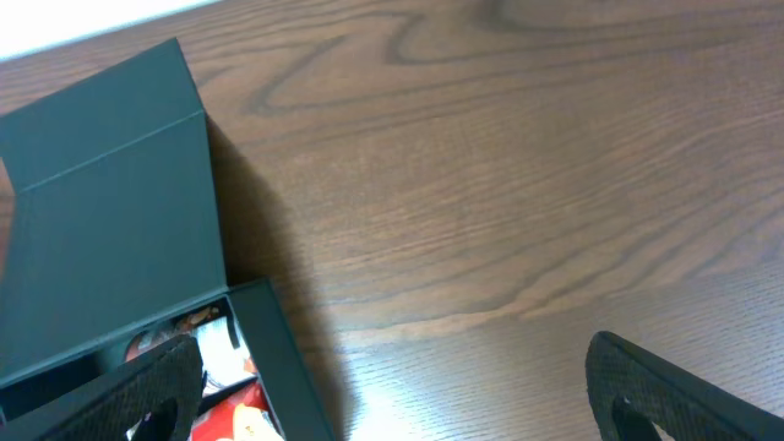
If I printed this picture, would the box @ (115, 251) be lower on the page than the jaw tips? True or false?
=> False
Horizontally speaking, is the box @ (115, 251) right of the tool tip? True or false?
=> False
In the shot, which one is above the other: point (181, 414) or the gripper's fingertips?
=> The gripper's fingertips
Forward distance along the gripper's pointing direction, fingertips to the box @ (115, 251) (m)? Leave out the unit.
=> 0.212
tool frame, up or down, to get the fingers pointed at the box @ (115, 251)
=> down
